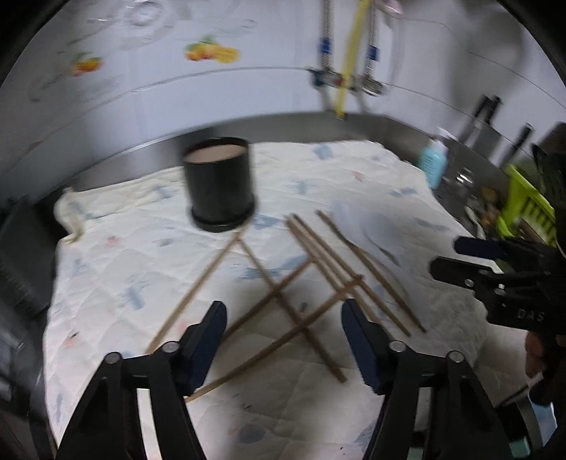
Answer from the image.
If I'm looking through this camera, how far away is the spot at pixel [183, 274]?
25.5 centimetres.
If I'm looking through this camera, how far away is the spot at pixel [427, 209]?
36.8 centimetres.
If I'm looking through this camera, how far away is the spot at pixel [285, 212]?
34.6 centimetres.
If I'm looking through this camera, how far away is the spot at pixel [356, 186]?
41.2 centimetres.
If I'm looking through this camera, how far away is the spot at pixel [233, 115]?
38.3 centimetres.
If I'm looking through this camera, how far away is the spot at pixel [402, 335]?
20.1 centimetres.
